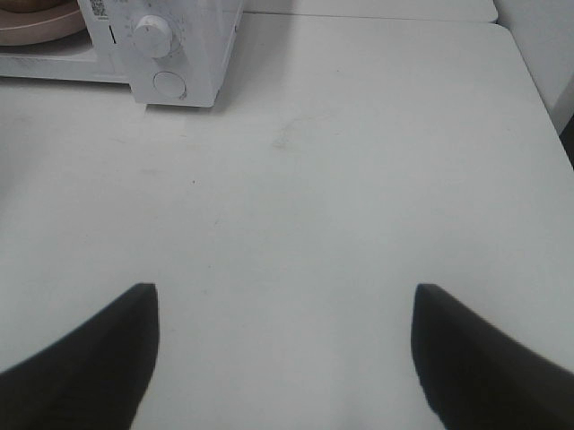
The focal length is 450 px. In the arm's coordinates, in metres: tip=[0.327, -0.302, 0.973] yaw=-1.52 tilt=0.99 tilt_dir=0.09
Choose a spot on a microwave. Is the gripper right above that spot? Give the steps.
Microwave: pixel (180, 53)
Spot straight below the gripper: below the image
Offset right in the image ≈ -0.110 m
Offset up in the image ≈ 0.348 m
Image right, in the arm's axes = (cos(yaw), sin(yaw)) = (cos(-1.52), sin(-1.52)) = (0.051, -0.999)
Image up, in the arm's axes = (-sin(yaw), cos(yaw)) = (0.999, 0.051)
Move = offset right * image right + offset up * image up = -0.110 * (0.051, -0.999) + 0.348 * (0.999, 0.051) = (0.342, 0.128) m
Goal = tip + move = (0.327, -0.302) + (0.342, 0.128) = (0.669, -0.174) m
Length of the move = sqrt(0.342^2 + 0.128^2) = 0.365 m
Lined up (within 0.02 m)? 0.365 >= 0.02, so no
